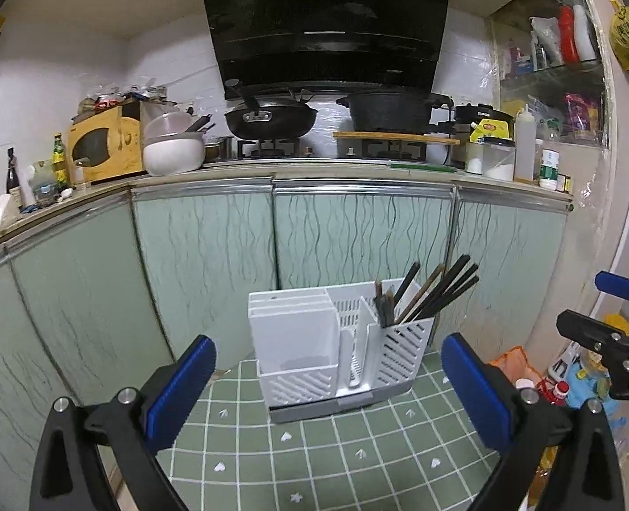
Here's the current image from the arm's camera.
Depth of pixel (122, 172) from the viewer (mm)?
821 mm.

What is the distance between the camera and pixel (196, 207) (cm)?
68 cm.

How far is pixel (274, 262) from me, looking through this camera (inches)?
28 in.

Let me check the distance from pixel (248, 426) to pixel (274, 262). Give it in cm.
44 cm.

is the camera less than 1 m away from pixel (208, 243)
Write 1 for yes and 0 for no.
1

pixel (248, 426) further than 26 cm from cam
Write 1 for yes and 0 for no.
1

